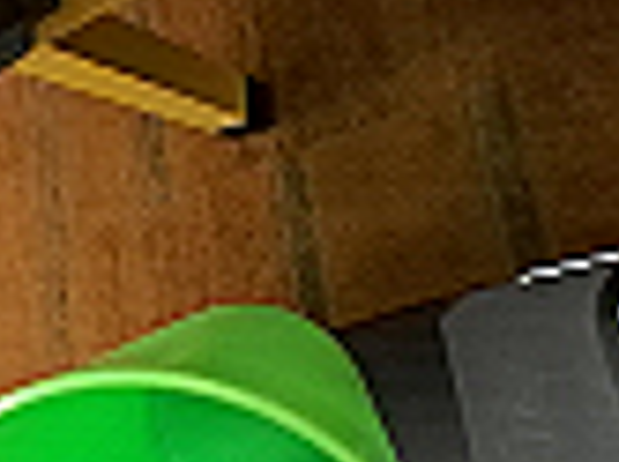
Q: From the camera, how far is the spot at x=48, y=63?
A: Around 0.75 meters.
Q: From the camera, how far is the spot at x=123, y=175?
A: Around 1.27 meters.
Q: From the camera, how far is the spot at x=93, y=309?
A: Around 1.28 meters.
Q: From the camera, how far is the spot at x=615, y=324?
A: Around 0.49 meters.
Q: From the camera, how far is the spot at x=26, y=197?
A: Around 1.45 meters.
